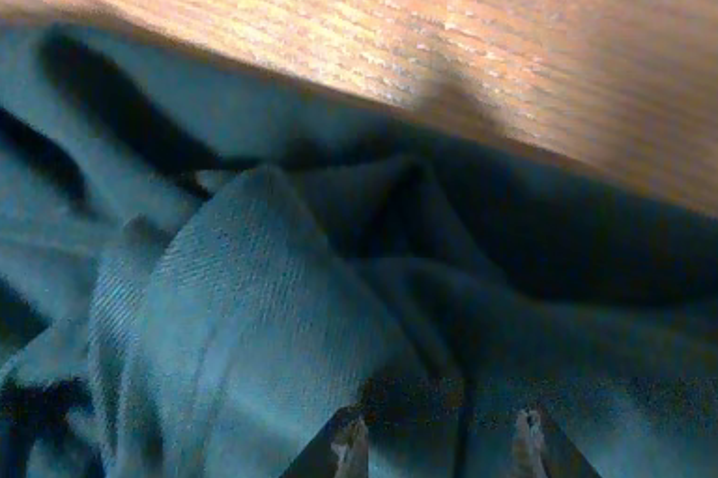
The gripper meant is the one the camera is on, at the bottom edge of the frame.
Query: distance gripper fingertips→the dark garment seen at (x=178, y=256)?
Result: 6.6 cm.
